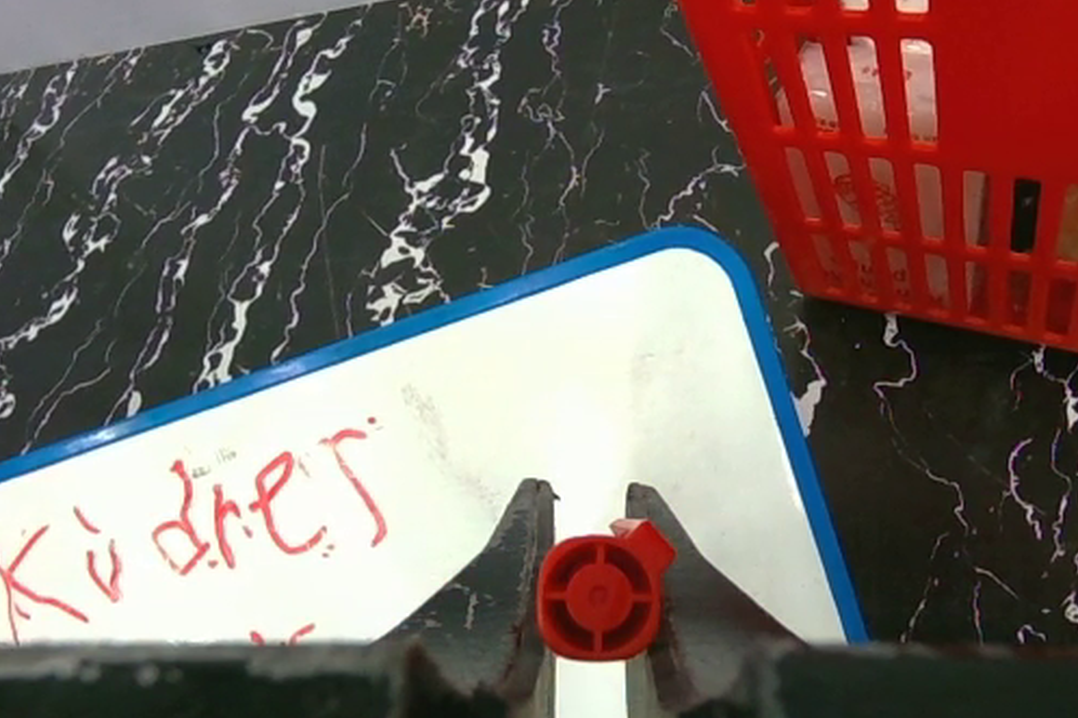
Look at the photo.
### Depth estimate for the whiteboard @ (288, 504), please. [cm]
About 24.6cm

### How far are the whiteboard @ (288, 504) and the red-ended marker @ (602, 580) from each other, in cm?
About 17.7cm

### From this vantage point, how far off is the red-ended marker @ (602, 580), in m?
About 0.095m

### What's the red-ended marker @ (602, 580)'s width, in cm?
About 1.3cm

